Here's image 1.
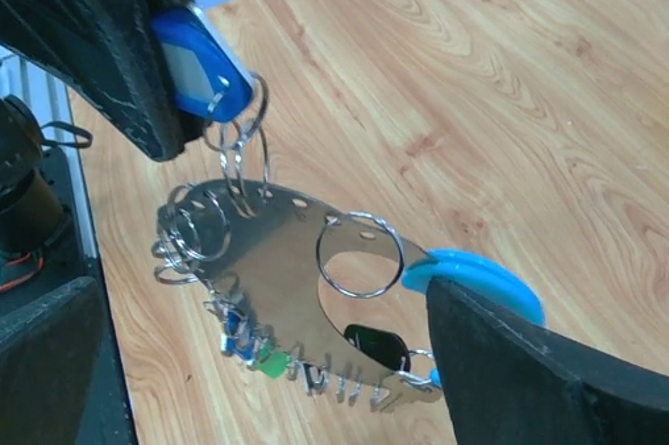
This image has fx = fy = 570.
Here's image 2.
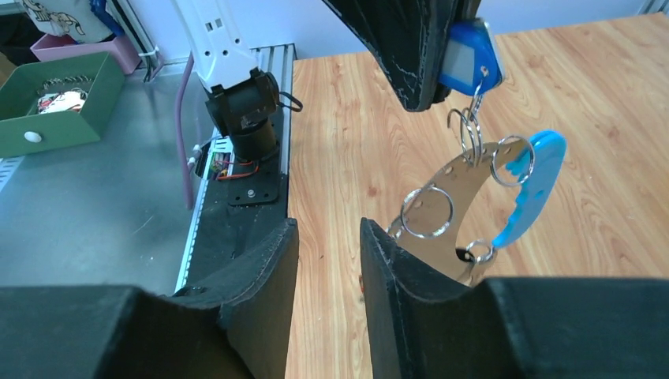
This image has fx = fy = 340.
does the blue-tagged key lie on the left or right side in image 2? right
